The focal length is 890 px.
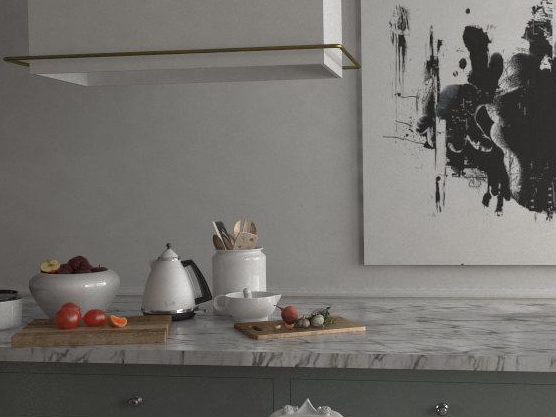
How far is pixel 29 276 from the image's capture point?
4472 mm

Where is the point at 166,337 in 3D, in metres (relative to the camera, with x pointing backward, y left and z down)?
(-2.42, 0.30, 0.35)

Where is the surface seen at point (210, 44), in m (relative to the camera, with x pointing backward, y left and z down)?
(-2.60, 0.20, -0.48)

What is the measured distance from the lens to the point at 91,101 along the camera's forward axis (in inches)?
172

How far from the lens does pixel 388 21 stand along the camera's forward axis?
4025 millimetres

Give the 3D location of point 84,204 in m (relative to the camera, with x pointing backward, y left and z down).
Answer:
(-4.39, 0.95, -0.02)

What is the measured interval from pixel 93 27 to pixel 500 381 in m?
1.55

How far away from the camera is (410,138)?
4024mm

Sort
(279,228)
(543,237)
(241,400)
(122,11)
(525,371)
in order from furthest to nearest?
(279,228) → (543,237) → (122,11) → (241,400) → (525,371)

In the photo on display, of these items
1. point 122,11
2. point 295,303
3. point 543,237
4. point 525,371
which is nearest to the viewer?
point 525,371

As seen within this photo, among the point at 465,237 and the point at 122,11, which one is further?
the point at 465,237

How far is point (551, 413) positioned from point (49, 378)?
4.37 ft

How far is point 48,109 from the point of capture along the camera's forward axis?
4415 millimetres

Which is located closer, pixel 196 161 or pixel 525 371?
pixel 525 371

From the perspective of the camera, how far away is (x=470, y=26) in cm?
395

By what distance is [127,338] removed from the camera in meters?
2.37

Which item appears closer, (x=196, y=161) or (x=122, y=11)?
(x=122, y=11)

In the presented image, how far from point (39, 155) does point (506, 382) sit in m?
2.92

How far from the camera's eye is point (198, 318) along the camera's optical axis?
277 cm

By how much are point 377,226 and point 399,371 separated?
6.09 feet

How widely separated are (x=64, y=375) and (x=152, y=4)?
1.09 m

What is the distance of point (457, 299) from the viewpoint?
405 centimetres

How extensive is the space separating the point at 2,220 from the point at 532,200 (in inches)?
101
